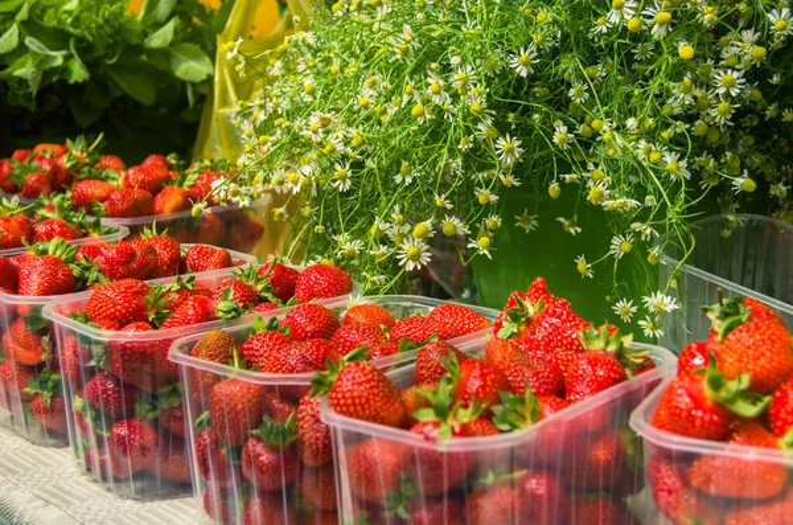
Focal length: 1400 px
distance from camera to the plastic basket rim seen at x=500, y=438 in centimeters?
Answer:
63.2
How far do you reckon the plastic basket rim seen at x=500, y=438 is from the clear plastic container seen at x=282, y=402 in centimeters?
Answer:
13.7
Tell me the distance from the viewpoint to the clear plastic container seen at x=282, y=402. Measure in centimeters.
Answer:
71.9
Compute the norm of the vector from the plastic box seen at x=206, y=225 to the strawberry seen at x=705, y=405. Measure in centimeters.
Answer:
65.4
Between the red strawberry seen at x=740, y=468 and the spot at x=209, y=370, how far is it in centimeters?
Answer:
28.9
Compute the depth of the strawberry seen at x=705, y=405 in camera coordinates. Measure in centimeters.
Answer:
62.0
What's the camera's distance to the red strawberry seen at x=740, y=468 in centimeters?
Answer:
60.4
